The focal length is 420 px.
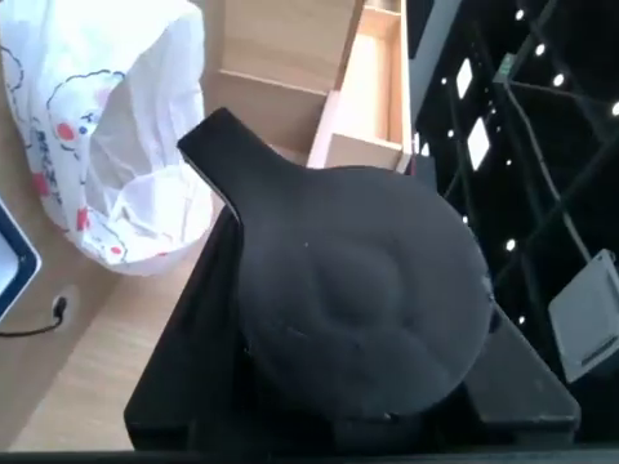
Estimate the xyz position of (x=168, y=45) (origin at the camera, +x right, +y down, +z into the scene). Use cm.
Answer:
(-15.1, -19.9, 43.7)

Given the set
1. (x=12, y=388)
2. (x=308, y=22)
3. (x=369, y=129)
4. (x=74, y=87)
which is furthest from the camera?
(x=369, y=129)

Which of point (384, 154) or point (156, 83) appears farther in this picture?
point (384, 154)

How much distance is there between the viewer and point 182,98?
0.531 m

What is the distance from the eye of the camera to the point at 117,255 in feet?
1.418

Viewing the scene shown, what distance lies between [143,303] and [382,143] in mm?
603

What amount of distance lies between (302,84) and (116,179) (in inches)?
18.69

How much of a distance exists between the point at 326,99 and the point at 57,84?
1.983ft

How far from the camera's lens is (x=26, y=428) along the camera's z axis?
45.5 centimetres

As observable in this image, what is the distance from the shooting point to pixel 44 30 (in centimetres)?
29.3

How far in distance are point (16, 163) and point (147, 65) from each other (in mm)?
184

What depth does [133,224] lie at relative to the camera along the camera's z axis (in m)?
0.524

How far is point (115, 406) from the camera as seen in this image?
0.498m

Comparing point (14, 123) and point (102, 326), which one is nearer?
point (14, 123)

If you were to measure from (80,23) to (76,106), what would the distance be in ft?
0.207

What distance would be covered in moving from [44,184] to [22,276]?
10.0 cm

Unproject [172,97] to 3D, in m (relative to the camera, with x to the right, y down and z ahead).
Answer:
(-0.174, -0.171, 0.520)

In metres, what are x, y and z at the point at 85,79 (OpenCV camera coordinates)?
(-0.164, -0.112, 0.296)

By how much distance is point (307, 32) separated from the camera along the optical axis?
2.623ft

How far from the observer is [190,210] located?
1.801ft

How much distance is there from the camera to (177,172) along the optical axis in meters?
0.564

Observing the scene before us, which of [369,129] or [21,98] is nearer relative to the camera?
[21,98]

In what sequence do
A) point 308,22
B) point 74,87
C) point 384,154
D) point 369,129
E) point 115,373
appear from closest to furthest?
point 74,87 < point 115,373 < point 308,22 < point 384,154 < point 369,129
